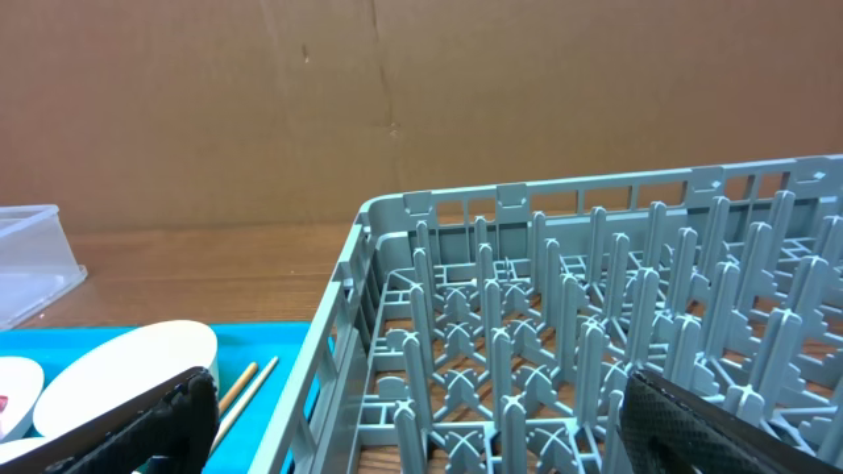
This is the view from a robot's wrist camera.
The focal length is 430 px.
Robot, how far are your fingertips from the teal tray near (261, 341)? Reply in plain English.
Distance from the fingertips to the teal tray: 35.4 centimetres.
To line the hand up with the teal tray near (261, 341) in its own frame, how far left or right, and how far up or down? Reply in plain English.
Move the gripper 15.1 centimetres to the left and 19.1 centimetres down.
